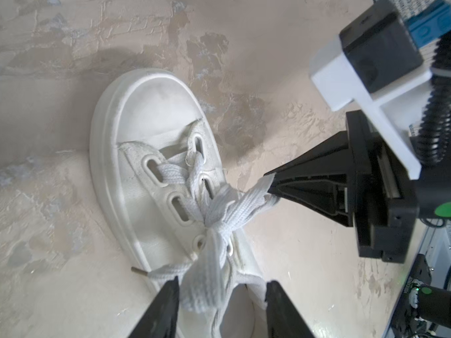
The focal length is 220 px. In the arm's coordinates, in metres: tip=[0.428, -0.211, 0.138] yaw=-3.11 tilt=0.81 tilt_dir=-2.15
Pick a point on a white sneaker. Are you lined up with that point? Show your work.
White sneaker: pixel (176, 215)
Where the gripper would land if lowered straight down: (204, 285)
Error right in the image ≈ 0.001 m
Error up in the image ≈ 0.029 m
Image right, in the arm's axes = (cos(yaw), sin(yaw)) = (cos(-3.11), sin(-3.11)) = (-1.000, -0.032)
Image up, in the arm's axes = (-sin(yaw), cos(yaw)) = (0.032, -1.000)
Move = error right × image right + error up × image up = 0.001 × (-1.000, -0.032) + 0.029 × (0.032, -1.000) = (0.000, -0.029) m
Goal = tip + move = (0.428, -0.211) + (0.000, -0.029) = (0.428, -0.240) m
Distance to move = √(0.000² + (-0.029)²) = 0.029 m
Lined up (within 0.02 m)? 0.029 ≥ 0.02, so no
